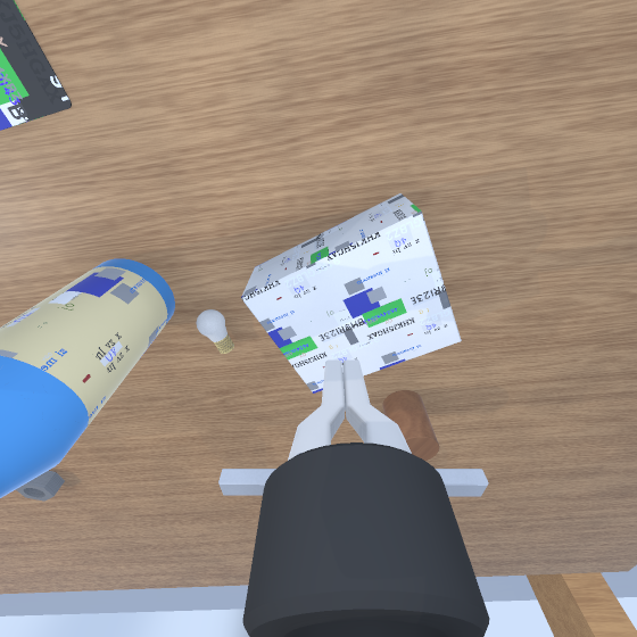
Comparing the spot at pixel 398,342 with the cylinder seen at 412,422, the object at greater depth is the cylinder seen at 412,422.
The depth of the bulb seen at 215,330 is 233 millimetres.
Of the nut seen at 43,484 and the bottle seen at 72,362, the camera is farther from the nut.
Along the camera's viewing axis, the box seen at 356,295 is 181 millimetres out.
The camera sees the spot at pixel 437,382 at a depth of 293 millimetres.
